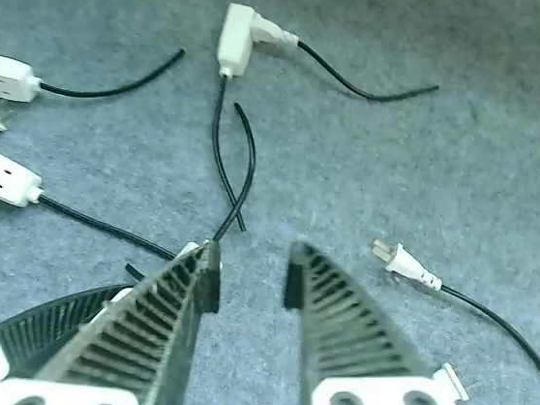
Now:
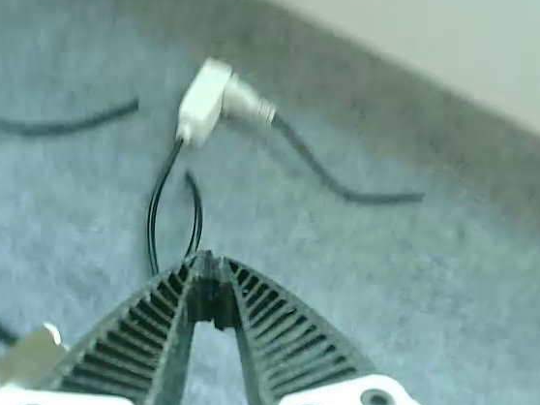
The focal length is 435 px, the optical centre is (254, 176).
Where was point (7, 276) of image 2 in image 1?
[128, 205]
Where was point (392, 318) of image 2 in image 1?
[412, 193]
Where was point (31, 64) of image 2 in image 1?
[92, 32]
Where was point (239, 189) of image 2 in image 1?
[279, 109]
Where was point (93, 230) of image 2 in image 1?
[176, 163]
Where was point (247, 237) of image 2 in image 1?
[291, 149]
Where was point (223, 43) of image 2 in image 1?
out of view
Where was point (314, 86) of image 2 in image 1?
out of view
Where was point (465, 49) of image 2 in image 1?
out of view
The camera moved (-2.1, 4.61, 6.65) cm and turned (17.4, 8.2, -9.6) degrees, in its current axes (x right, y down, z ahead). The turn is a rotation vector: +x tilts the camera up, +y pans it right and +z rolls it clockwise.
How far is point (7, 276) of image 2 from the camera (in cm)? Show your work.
In image 1: (128, 205)
Lens distortion: small
Without the rotation = (128, 205) rotated by (-17.4, -8.2, 9.6) degrees = (31, 320)
Disparity in y = 320 − 276 = 44 px
Pixels from centre = 320 − 176 = 144 px
Depth = (focal length × move down − pixels from centre × move ahead) ÷ disparity = (435 × 4.61 − 144 × 6.65) ÷ 44 = (2005.35 − 957.6) ÷ 44 = 1047.75 ÷ 44 = 23.8 cm
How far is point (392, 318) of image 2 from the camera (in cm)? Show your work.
In image 1: (412, 193)
Lens distortion: small
Without the rotation = (412, 193) rotated by (-17.4, -8.2, 9.6) degrees = (336, 350)
Disparity in x = 336 − 392 = -56 px
Pixels from centre = 336 − 254 = 82 px
Depth = (focal length × move right − pixels from centre × move ahead) ÷ disparity = (435 × (-2.1) − 82 × 6.65) ÷ (-56) = (-913.5 − 545.3) ÷ (-56) = -1458.8 ÷ (-56) = 26.1 cm
